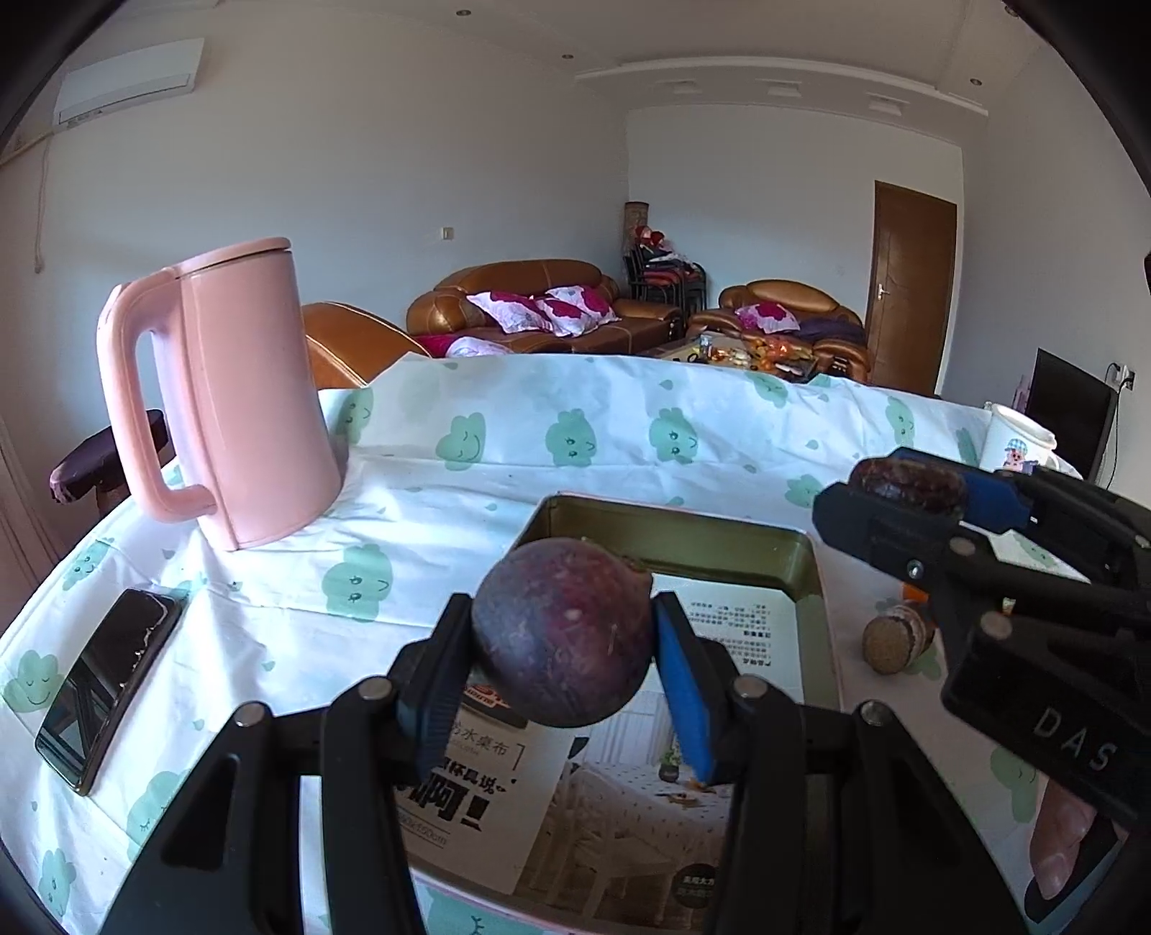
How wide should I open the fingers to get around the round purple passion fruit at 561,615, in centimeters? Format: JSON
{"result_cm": 4.3}
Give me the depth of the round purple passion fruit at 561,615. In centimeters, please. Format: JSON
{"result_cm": 9.3}
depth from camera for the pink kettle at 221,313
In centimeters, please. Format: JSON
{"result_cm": 19.9}
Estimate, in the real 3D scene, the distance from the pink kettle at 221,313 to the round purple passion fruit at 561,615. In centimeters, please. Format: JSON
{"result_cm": 27.9}
